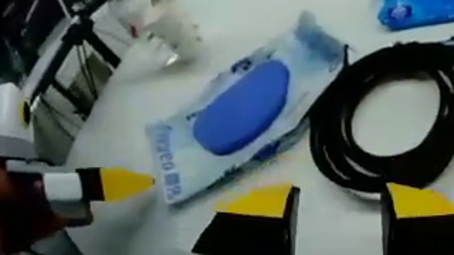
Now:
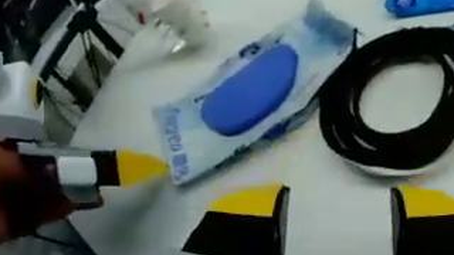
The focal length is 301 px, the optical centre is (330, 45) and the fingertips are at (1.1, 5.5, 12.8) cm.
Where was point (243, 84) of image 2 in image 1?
[235, 100]
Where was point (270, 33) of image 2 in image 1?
[262, 47]
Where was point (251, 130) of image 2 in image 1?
[243, 150]
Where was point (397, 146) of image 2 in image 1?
[391, 170]
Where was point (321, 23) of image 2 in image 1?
[312, 38]
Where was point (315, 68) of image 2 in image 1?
[306, 86]
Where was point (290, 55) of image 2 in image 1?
[281, 71]
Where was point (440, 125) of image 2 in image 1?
[436, 147]
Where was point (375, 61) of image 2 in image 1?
[368, 78]
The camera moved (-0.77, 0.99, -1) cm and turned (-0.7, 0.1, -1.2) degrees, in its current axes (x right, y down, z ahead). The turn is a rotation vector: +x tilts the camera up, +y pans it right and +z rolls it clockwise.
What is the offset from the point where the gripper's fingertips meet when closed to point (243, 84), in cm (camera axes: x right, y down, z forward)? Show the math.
Same point in image 1: (235, 100)
Lens distortion: too large to triangulate
Depth by eye ≈ 27.4 cm
Right of the camera ≈ -8.3 cm
Down from the camera ≈ 3.7 cm
From the fingertips = (right, down, depth) - fingertips = (-8.3, 3.7, 27.4) - (1.1, 5.5, 12.8) = (-9.4, -1.8, 14.6) cm
Is that point where the fingertips would close? no
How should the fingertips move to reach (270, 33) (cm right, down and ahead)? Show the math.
Same point in image 1: (262, 47)
Lens distortion: small
Without the rotation = (262, 47) rotated by (0.7, -0.1, 1.2) degrees = (261, 42)
Disparity in x = 261 - 270 = -9 px, too small to triangulate
Depth by eye ≈ 32.0 cm
Right of the camera = (x - centre x) × depth / focal length = (270 - 330) × 32.0 / 301 = -6.4 cm
Down from the camera = (y - centre y) × depth / focal length = (33 - 45) × 32.0 / 301 = -1.3 cm
From the fingertips = (right, down, depth) - fingertips = (-6.4, -1.3, 32.0) - (1.1, 5.5, 12.8) = (-7.5, -6.8, 19.2) cm
Is that point where the fingertips would close? no
